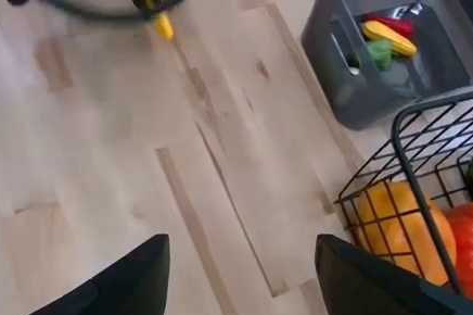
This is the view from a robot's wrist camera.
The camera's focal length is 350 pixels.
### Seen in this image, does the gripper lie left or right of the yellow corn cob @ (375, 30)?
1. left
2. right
1. left

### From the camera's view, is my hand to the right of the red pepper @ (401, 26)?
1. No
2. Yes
1. No

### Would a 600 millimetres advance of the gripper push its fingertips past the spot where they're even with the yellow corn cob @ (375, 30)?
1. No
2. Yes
2. Yes

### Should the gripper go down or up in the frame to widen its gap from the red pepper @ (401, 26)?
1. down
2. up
1. down

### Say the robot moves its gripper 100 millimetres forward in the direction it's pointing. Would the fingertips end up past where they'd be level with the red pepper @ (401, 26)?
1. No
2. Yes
1. No

